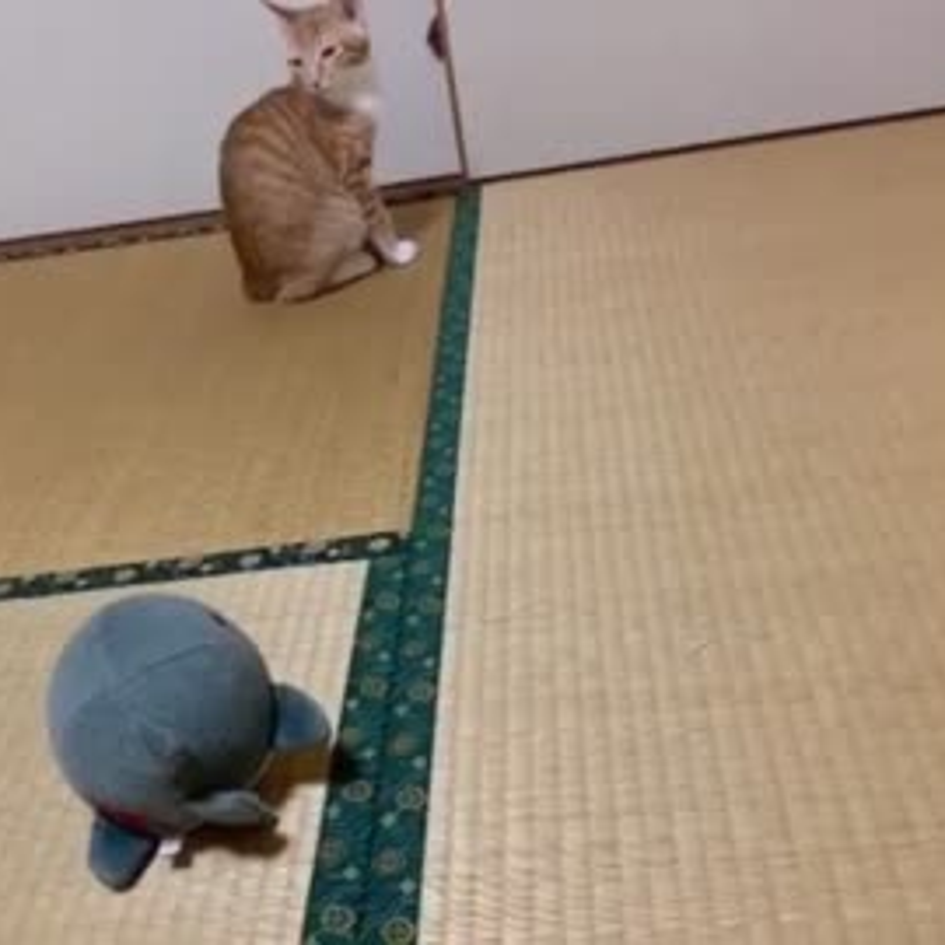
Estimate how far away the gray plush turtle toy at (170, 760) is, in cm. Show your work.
Edge pixels: (89, 834), (331, 727)
Real span ≈ 21.2 cm
Span in pixels = √((331 − 89)² + (834 − 727)²) = 265 px
Focal length ≈ 1550 px
Depth = focal length × real span / span in pixels = 1550 × 21.2 / 265 = 124.0 cm
